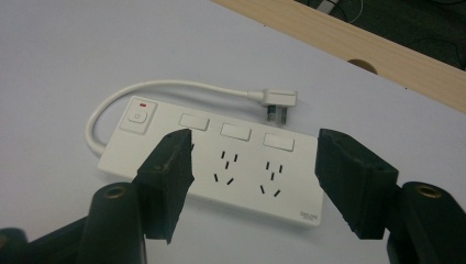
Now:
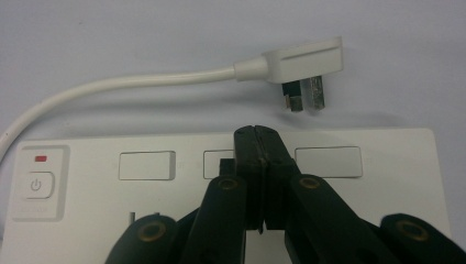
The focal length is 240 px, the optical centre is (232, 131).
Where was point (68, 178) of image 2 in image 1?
[153, 117]
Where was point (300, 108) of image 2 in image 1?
[273, 119]
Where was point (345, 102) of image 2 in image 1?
[296, 126]
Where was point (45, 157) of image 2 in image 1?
[145, 105]
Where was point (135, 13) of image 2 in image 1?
[203, 56]
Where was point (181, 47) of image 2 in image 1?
[223, 79]
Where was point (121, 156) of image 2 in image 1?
[183, 115]
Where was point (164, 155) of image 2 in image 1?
[204, 119]
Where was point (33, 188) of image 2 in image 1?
[135, 117]
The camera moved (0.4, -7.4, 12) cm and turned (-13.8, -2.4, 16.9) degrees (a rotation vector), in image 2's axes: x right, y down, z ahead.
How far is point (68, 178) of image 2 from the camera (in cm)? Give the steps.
In image 1: (153, 117)
Lens distortion: small
With the camera's turn undone = (153, 117) rotated by (13.8, 2.4, -16.9) degrees = (152, 82)
Disparity in y = 82 - 178 = -96 px
Pixels from centre = 82 - 131 = -49 px
Depth = (focal length * move down - pixels from centre * move ahead) / disparity = (240 * (-7.4) - (-49) * 12) / (-96) = (-1776 - (-588)) / (-96) = -1188 / (-96) = 12.4 cm
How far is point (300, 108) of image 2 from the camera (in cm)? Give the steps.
In image 1: (273, 119)
Lens distortion: small
With the camera's turn undone = (273, 119) rotated by (13.8, 2.4, -16.9) degrees = (271, 46)
Disparity in y = 46 - 108 = -62 px
Pixels from centre = 46 - 131 = -85 px
Depth = (focal length * move down - pixels from centre * move ahead) / disparity = (240 * (-7.4) - (-85) * 12) / (-62) = (-1776 - (-1020)) / (-62) = -756 / (-62) = 12.2 cm
